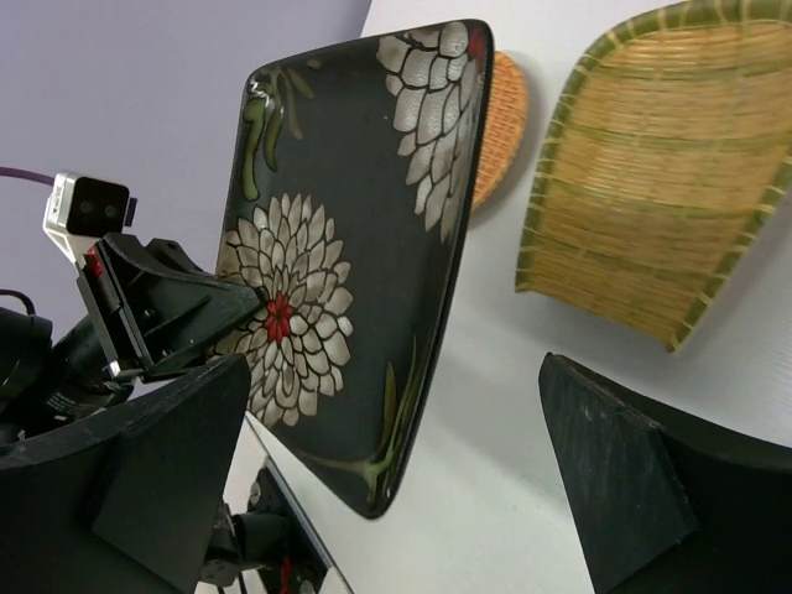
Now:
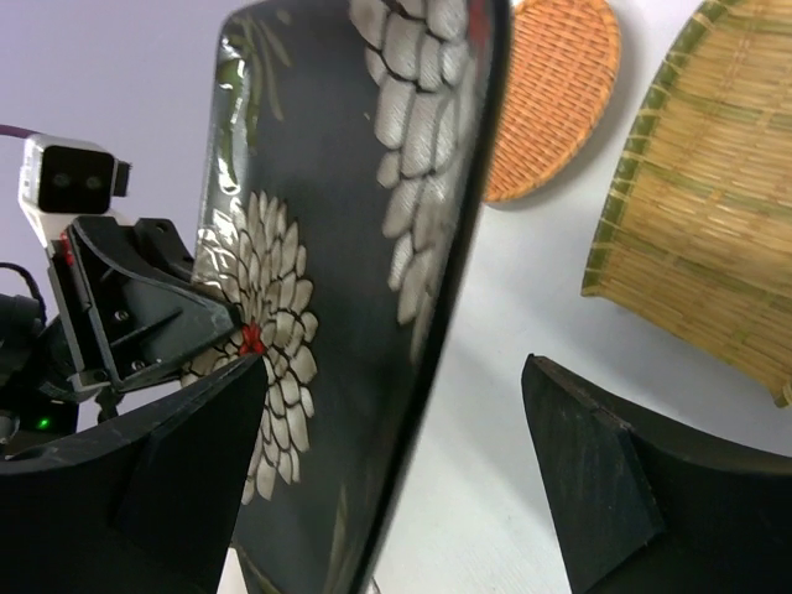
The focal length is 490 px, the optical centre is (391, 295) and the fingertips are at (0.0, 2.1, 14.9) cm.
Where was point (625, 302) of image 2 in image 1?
[549, 292]
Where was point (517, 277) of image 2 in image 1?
[464, 287]
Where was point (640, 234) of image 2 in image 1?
[556, 236]
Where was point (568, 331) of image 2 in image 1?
[512, 321]
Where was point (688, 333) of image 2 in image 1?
[599, 308]
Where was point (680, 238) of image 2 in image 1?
[586, 235]
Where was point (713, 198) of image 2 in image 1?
[607, 203]
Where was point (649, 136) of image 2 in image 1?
[554, 159]
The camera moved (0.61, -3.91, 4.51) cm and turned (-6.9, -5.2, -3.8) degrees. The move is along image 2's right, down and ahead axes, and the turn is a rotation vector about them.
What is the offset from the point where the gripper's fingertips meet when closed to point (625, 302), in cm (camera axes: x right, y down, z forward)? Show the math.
Same point in image 1: (549, 292)
Lens distortion: small
Without the rotation = (549, 292) rotated by (6.9, 5.2, 3.8) degrees = (603, 244)
Shift in y = 244 - 302 = -58 px
Pixels from centre = 244 - 295 = -51 px
Depth = (focal length * move down - pixels from centre * move ahead) / shift = (490 * (-3.91) - (-51) * 4.51) / (-58) = (-1915.9 - (-230.01)) / (-58) = -1685.89 / (-58) = 29.1 cm
Right of the camera = (x - centre x) * depth / focal length = (625 - 391) * 29.1 / 490 = 13.9 cm
Down from the camera = (y - centre y) * depth / focal length = (302 - 295) * 29.1 / 490 = 0.4 cm
Offset = (right, down, depth) - fingertips = (13.9, 0.4, 29.1) - (0.0, 2.1, 14.9) = (13.9, -1.7, 14.2) cm
Is that point where the fingertips would close? no
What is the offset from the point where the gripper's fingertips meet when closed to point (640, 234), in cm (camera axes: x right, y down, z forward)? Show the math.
Same point in image 1: (556, 236)
Lens distortion: small
Without the rotation = (556, 236) rotated by (6.9, 5.2, 3.8) degrees = (617, 185)
Shift in y = 185 - 234 = -49 px
Pixels from centre = 185 - 295 = -110 px
Depth = (focal length * move down - pixels from centre * move ahead) / shift = (490 * (-3.91) - (-110) * 4.51) / (-49) = (-1915.9 - (-496.1)) / (-49) = -1419.8 / (-49) = 29.0 cm
Right of the camera ~ 14.9 cm
Down from the camera ~ -3.6 cm
Offset = (right, down, depth) - fingertips = (14.9, -3.6, 29.0) - (0.0, 2.1, 14.9) = (14.9, -5.7, 14.1) cm
Is that point where the fingertips would close? no
